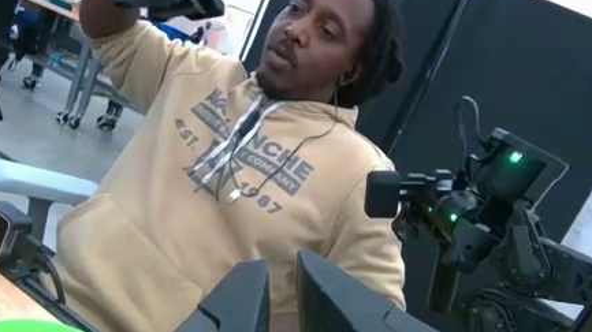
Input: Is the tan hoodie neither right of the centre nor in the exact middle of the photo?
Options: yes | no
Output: yes
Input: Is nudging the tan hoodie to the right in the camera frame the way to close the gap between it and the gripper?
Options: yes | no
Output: yes
